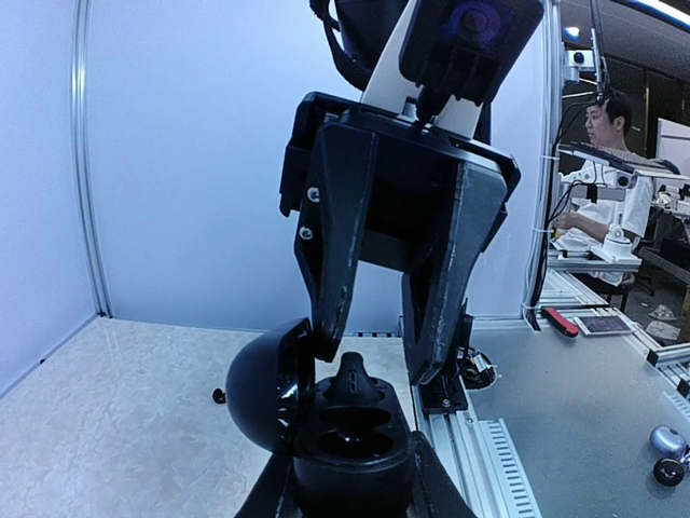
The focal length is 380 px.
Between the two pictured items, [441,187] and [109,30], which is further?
[109,30]

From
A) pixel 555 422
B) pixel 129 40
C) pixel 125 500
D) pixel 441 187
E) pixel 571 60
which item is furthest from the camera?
pixel 129 40

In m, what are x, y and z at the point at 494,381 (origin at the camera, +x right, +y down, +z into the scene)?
(0.248, 0.203, 0.584)

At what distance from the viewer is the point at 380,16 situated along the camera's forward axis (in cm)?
17.1

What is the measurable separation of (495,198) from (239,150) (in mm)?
676

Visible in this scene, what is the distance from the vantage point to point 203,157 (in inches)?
28.63

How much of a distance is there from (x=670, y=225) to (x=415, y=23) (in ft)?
15.203

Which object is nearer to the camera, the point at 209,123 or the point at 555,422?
the point at 555,422

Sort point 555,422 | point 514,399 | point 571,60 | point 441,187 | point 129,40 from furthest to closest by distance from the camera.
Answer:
point 129,40 > point 571,60 > point 514,399 > point 555,422 > point 441,187

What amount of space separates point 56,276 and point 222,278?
0.392 metres

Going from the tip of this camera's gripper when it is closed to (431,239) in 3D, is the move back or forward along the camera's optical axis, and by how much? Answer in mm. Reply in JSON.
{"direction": "forward", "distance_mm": 43}

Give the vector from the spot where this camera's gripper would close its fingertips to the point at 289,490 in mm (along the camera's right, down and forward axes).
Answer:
(-12, -6, -29)

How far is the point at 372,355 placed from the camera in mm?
679

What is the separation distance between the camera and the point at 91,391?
521 millimetres

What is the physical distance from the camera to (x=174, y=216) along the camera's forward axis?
2.521 feet

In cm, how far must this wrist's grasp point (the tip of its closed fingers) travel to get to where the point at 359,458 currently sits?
3.6

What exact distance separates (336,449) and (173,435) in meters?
0.503

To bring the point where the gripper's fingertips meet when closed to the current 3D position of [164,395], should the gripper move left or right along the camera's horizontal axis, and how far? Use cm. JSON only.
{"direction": "left", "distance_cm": 29.4}

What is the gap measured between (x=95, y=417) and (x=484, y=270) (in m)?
0.784

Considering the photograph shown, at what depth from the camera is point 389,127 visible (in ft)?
0.456

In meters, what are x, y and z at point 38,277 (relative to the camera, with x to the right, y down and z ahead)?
(-0.643, 0.037, 0.614)

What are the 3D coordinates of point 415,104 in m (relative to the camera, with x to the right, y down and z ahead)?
(0.030, -0.067, 0.153)

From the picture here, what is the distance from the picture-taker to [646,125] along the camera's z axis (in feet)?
11.435

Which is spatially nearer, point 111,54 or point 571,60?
point 571,60

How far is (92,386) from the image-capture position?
532mm

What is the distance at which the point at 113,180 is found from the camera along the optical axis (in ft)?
2.447

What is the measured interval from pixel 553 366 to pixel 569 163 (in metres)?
0.408
